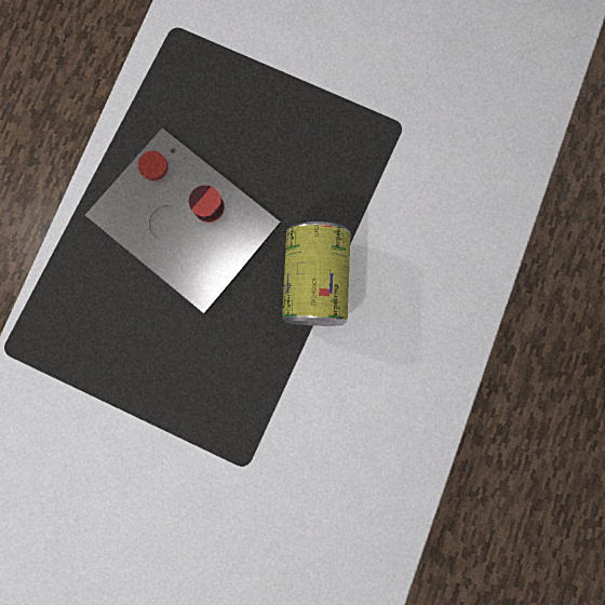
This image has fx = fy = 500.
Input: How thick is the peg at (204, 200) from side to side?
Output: 3.8 cm
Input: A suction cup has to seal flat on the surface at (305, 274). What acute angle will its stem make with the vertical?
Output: 21 deg
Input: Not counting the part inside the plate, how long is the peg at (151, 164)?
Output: 0.8 cm
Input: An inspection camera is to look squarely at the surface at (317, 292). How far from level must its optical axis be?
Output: 89 deg
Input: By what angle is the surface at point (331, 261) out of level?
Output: 24 deg
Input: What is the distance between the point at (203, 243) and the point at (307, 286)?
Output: 15.5 cm
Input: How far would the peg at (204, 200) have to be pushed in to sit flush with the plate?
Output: 2.6 cm
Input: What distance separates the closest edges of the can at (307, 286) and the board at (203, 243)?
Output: 2.6 cm
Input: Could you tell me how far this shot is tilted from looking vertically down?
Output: 7 deg
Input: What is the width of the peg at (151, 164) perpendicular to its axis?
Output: 3.6 cm
